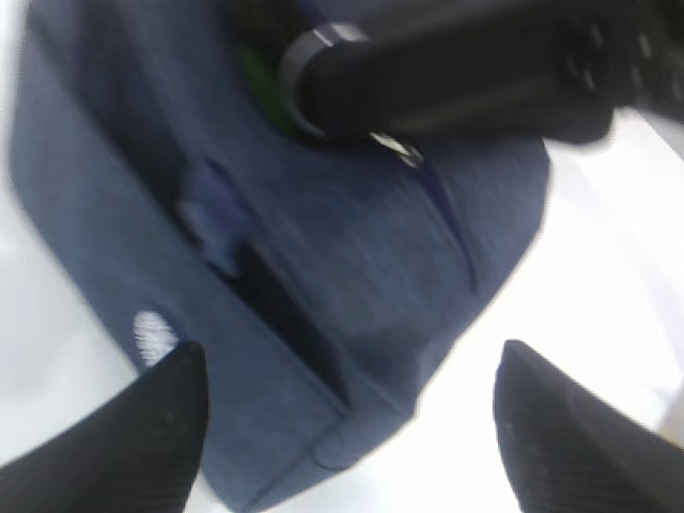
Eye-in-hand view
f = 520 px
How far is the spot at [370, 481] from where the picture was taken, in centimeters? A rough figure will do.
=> Roughly 28 centimeters
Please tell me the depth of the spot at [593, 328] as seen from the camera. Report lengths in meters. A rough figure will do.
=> Roughly 0.43 meters
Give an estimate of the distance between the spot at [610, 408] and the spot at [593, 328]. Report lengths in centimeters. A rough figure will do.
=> Roughly 38 centimeters
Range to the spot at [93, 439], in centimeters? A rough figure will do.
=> Roughly 8 centimeters
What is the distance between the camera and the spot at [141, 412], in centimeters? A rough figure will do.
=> Roughly 9 centimeters
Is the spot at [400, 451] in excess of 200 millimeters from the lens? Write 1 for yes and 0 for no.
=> 1
